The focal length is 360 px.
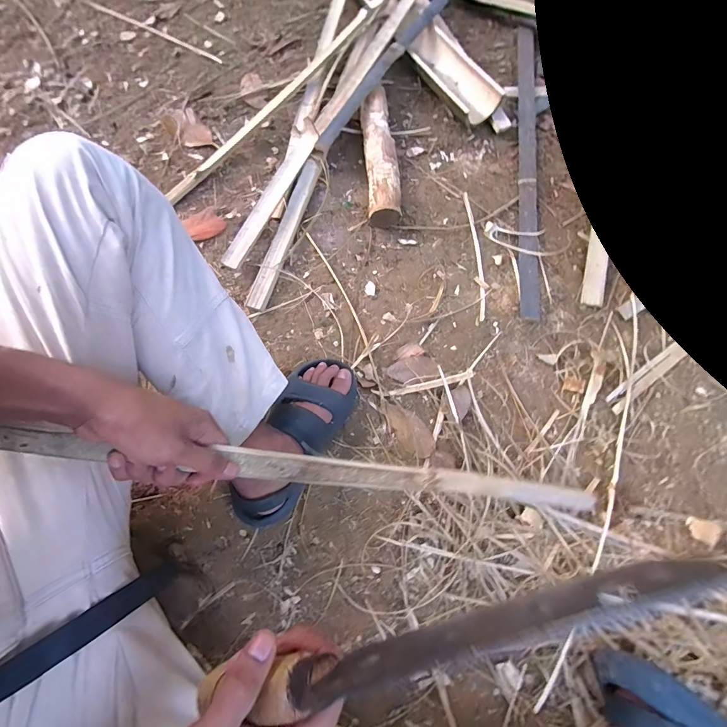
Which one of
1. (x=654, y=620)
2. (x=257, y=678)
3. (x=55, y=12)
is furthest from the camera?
(x=55, y=12)

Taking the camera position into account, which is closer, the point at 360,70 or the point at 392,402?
the point at 392,402

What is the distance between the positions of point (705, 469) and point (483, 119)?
0.777 metres

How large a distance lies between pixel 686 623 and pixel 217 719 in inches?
24.44

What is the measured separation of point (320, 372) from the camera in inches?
22.75

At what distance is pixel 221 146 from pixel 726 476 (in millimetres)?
1086

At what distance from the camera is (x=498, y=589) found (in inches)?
20.76

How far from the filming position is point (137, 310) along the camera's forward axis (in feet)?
1.195

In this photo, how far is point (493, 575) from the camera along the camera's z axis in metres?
0.534

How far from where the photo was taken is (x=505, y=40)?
0.857m

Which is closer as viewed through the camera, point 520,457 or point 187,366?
point 187,366

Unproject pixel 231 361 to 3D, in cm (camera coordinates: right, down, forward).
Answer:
(-16.0, -0.2, 44.1)

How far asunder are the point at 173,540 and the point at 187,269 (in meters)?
0.401

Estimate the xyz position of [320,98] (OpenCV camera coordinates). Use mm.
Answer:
(-88, -537, 737)

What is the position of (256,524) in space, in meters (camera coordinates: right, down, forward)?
(-0.151, 0.227, 0.515)

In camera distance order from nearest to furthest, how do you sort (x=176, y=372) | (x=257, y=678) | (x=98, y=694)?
(x=257, y=678)
(x=98, y=694)
(x=176, y=372)

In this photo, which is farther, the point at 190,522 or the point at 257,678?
the point at 190,522

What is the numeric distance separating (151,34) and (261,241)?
0.631 m

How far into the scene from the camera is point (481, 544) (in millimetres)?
540

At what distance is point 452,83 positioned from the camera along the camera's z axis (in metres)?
0.803

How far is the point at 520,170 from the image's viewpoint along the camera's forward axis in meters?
0.759

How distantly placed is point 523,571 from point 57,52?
1386 mm

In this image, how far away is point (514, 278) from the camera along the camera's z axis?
68.8cm
